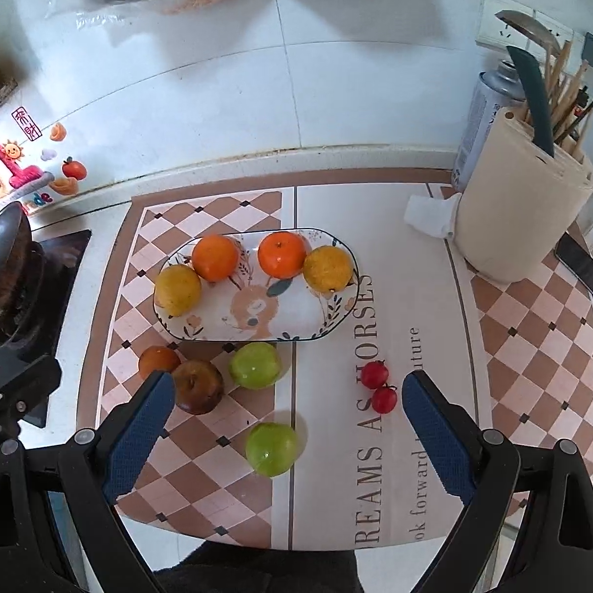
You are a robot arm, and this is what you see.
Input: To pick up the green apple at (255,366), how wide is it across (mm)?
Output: 56 mm
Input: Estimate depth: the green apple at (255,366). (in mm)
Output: 312 mm
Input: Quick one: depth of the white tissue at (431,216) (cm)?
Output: 40.8 cm
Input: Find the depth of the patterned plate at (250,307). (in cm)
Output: 39.0 cm
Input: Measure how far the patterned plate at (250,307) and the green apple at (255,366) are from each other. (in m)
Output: 0.099 m
